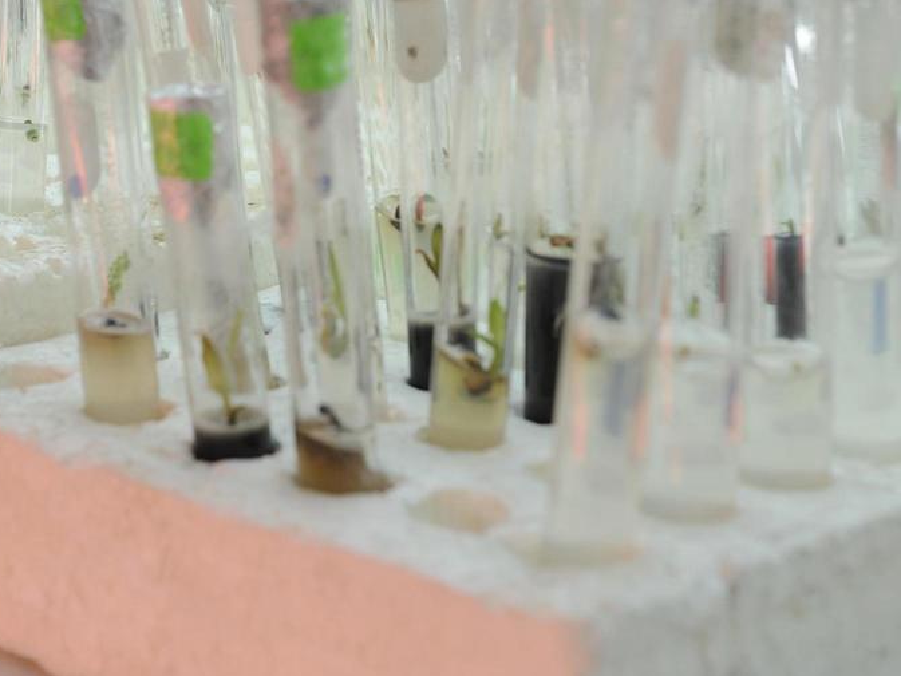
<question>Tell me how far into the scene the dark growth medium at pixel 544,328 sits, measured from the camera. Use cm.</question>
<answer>The dark growth medium at pixel 544,328 sits about 72.0 centimeters away.</answer>
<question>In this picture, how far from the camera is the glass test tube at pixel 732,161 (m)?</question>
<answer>Somewhere near 0.686 meters.</answer>
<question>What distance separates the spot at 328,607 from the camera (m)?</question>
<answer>0.651 meters from the camera.</answer>
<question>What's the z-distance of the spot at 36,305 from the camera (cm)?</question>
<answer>I'd estimate 81.8 centimeters.</answer>
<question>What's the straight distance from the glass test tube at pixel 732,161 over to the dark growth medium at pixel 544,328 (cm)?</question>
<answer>Around 6.9 centimeters, point to point.</answer>
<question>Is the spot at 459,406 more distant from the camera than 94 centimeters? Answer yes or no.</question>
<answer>no</answer>
